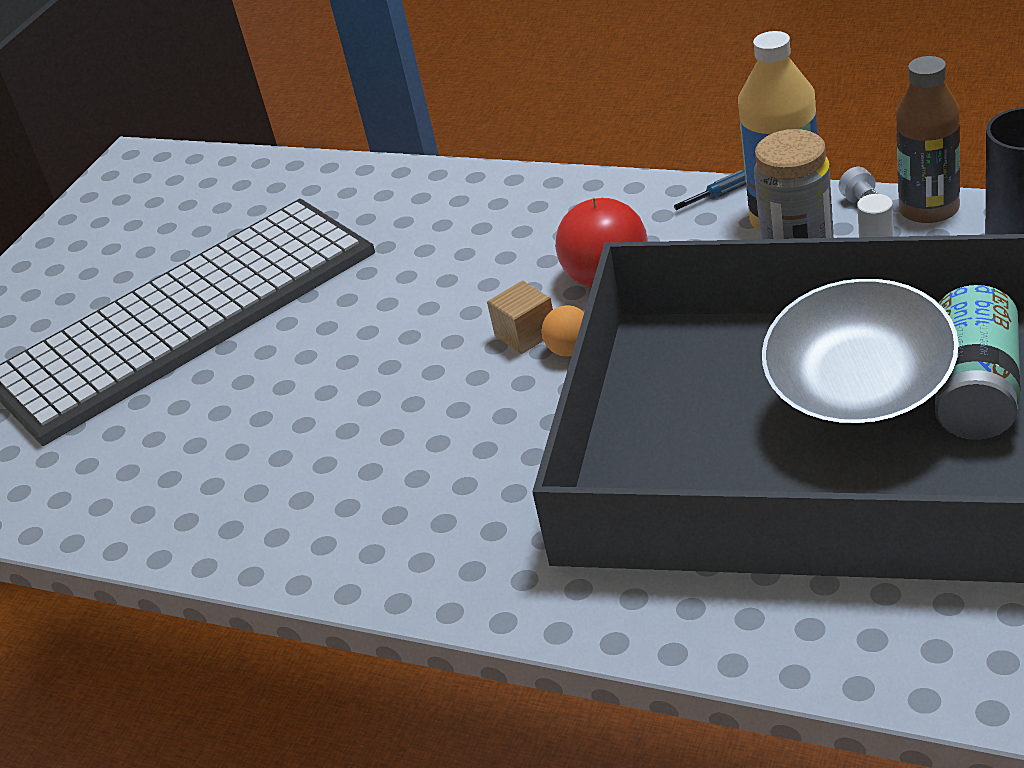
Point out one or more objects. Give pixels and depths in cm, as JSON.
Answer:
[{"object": "bottle", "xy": [928, 144], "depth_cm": 136.2}, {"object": "jar", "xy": [793, 186], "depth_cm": 130.7}]

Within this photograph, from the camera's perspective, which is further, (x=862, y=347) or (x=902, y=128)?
(x=902, y=128)

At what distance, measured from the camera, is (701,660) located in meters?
1.08

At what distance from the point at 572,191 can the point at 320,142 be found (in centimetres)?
177.0

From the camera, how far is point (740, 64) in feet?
10.44

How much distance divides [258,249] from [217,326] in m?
0.12

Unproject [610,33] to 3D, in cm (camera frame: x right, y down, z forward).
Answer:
(20.7, -73.8, 338.0)

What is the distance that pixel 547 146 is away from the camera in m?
3.07

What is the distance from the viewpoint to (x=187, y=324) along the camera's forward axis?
146.3 centimetres

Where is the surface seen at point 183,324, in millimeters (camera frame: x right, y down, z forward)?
(-300, -54, 1465)

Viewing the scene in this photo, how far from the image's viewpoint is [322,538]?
123.6 cm

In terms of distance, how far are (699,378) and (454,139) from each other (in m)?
1.93

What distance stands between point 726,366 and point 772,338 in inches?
3.49

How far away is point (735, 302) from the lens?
1.35 metres

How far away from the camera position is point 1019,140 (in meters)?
1.33

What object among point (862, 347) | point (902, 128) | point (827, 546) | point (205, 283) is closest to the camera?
point (827, 546)

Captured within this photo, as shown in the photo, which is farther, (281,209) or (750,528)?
(281,209)

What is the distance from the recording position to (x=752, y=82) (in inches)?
53.77
